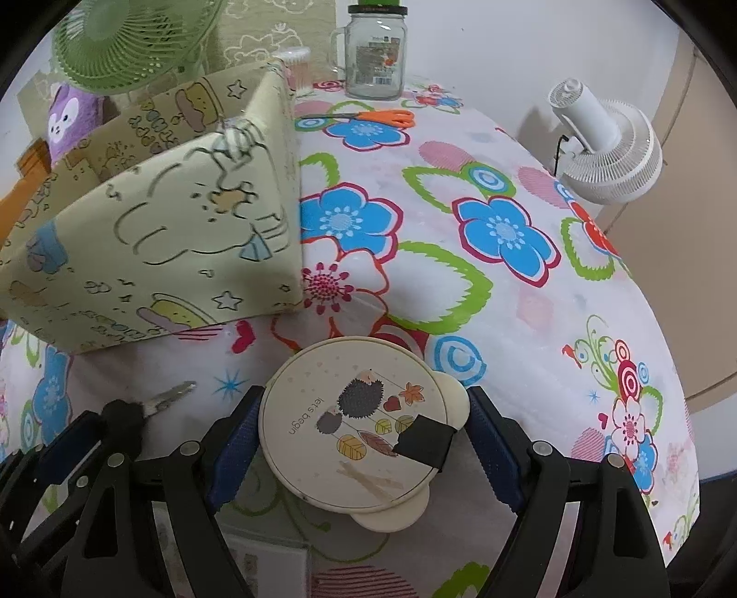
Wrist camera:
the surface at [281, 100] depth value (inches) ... 4.0
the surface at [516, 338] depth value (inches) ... 5.4
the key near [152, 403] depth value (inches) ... 4.6
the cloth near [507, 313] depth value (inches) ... 5.7
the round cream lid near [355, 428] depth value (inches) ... 3.8
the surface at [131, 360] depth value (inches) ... 5.0
